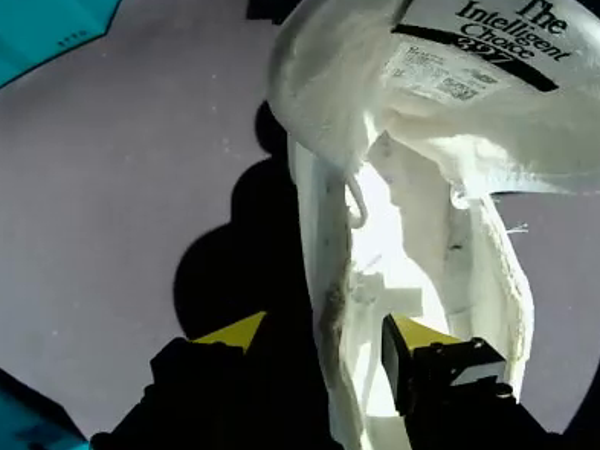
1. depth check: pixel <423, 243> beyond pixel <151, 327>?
nope
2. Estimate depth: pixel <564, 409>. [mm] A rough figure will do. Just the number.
154
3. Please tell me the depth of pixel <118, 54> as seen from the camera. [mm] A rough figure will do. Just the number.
249
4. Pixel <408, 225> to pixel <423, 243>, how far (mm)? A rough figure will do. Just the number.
13
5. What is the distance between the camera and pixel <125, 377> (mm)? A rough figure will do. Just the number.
208
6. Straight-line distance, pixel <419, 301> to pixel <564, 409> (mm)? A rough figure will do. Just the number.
171
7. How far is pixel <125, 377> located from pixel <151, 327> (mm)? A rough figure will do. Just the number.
56
